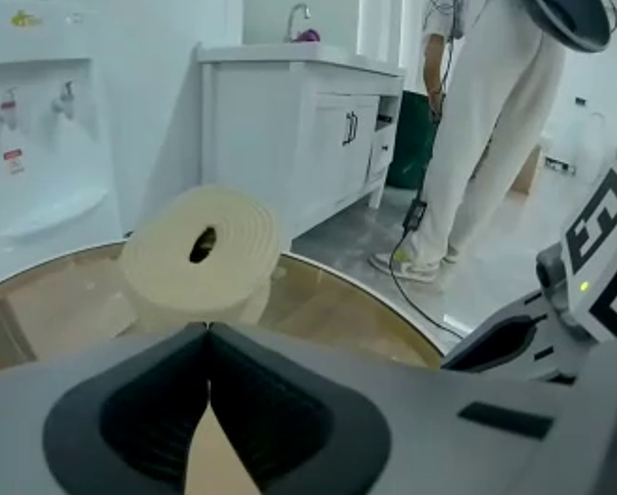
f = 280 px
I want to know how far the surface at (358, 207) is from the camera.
178.9 centimetres
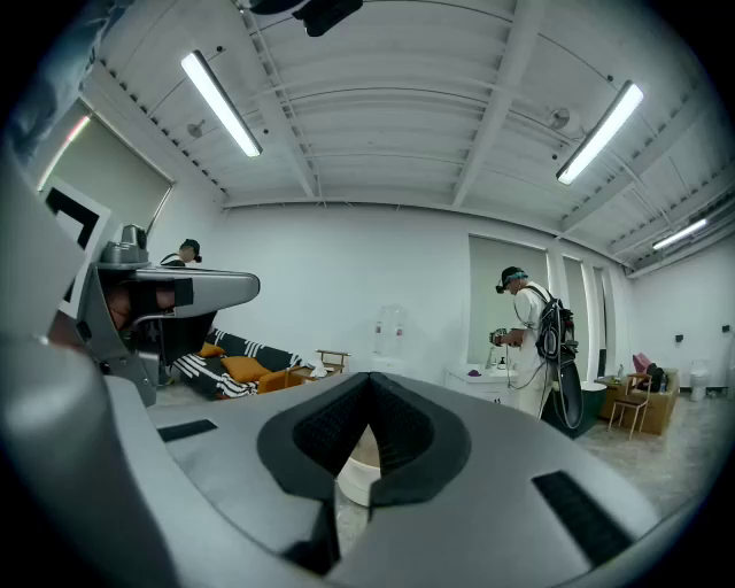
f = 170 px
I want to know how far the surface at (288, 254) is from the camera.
225.0 centimetres
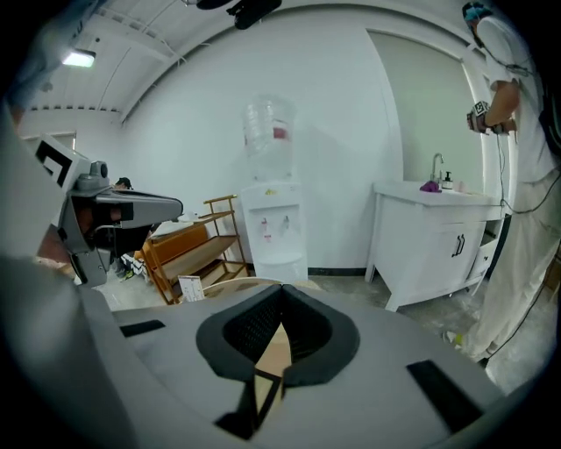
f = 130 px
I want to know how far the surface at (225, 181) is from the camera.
111.4 centimetres
